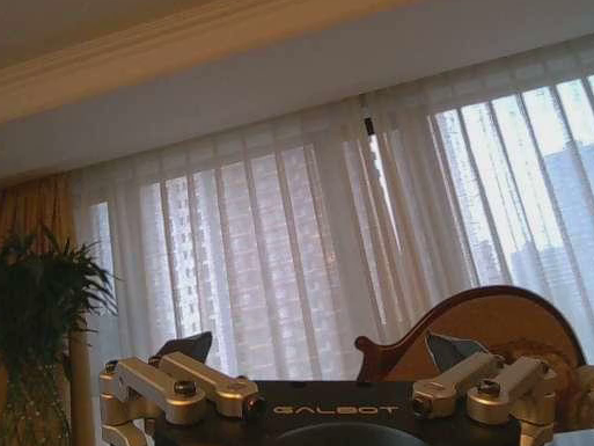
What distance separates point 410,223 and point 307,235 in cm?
58.1

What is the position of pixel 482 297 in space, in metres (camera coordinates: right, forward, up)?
(0.721, 1.743, -0.289)

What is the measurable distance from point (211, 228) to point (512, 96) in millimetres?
1899

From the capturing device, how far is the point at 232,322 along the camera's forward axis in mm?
2556

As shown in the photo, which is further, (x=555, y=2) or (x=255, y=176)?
(x=255, y=176)

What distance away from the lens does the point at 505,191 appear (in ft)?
8.055

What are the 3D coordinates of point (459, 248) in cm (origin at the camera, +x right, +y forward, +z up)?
(88.0, 244.3, -13.9)

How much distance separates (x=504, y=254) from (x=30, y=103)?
243.9 centimetres

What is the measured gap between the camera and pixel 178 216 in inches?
109.68

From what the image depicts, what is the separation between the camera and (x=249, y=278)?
2.599m

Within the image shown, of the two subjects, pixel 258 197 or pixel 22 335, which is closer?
pixel 22 335

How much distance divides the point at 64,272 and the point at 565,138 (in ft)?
8.691

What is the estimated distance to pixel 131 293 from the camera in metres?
2.733

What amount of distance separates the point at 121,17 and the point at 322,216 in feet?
4.577

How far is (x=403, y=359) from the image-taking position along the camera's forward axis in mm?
1770

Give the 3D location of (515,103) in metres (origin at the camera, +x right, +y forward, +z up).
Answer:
(1.237, 2.557, 0.674)

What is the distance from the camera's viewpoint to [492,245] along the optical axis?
2.402 meters

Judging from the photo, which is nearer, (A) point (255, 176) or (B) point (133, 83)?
(B) point (133, 83)

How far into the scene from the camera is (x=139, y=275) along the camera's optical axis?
2.750 metres

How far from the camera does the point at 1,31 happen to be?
1.876 m

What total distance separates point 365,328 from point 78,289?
4.805 feet
